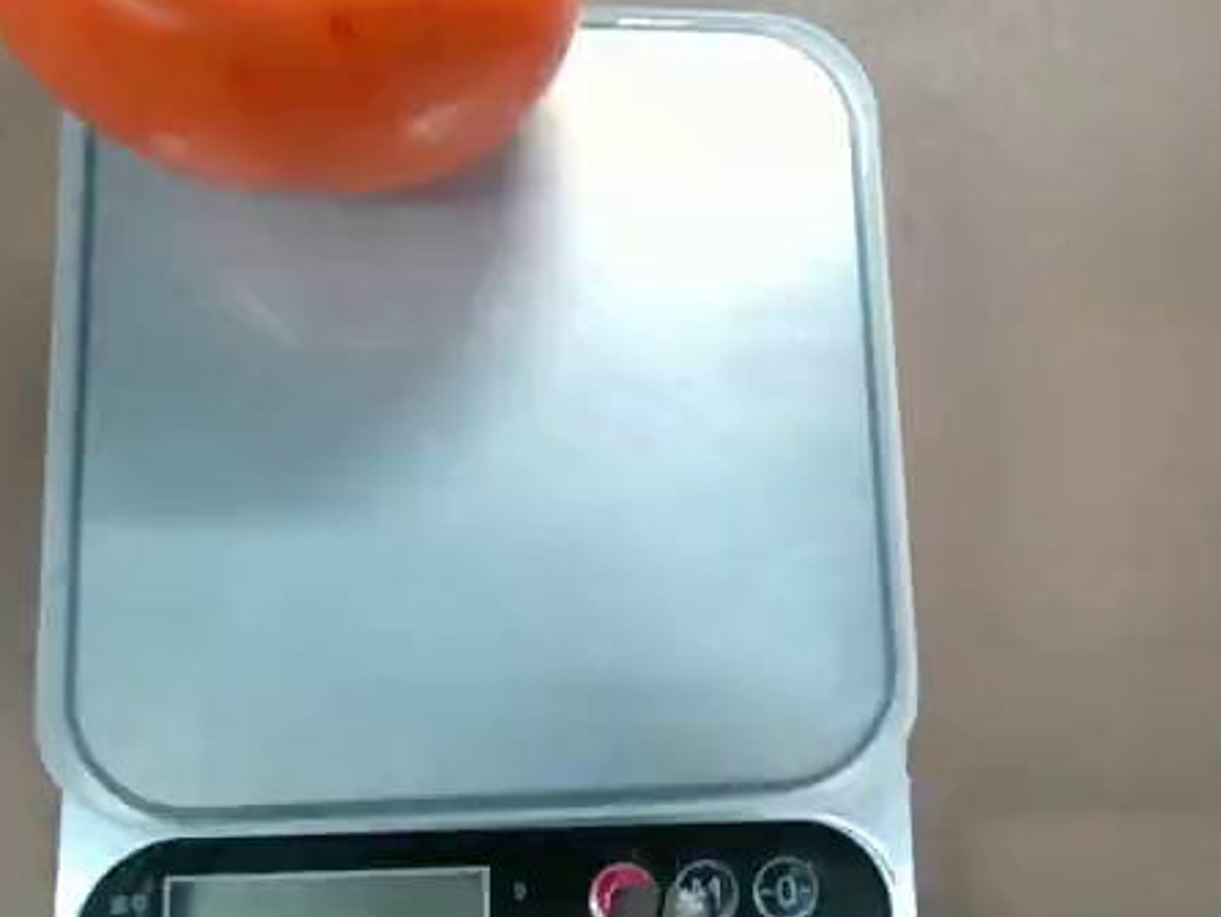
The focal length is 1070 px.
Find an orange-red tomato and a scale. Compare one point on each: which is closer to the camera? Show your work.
Orange-red tomato: pixel (283, 36), depth ≈ 12.8 cm
Scale: pixel (477, 447), depth ≈ 17.9 cm
Comparison: 12.8 < 17.9
Closer: orange-red tomato
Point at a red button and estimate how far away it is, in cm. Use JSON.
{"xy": [622, 893], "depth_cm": 14.9}
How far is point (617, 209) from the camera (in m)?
0.19
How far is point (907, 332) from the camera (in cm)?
23.1
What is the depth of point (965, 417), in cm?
22.9
